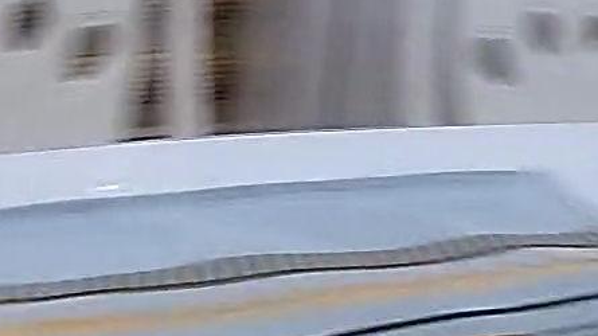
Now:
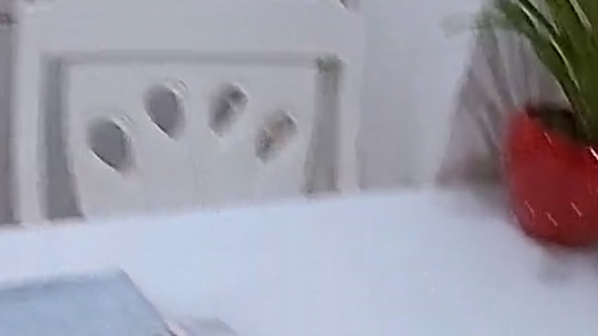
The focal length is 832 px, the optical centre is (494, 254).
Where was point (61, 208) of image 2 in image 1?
[446, 115]
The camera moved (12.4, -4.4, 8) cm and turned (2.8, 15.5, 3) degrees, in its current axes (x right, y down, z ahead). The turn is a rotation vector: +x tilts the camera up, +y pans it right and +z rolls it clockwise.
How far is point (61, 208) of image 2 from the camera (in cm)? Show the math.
Match in image 1: (446, 115)
Lens distortion: too large to triangulate
Estimated depth ~ 66.9 cm
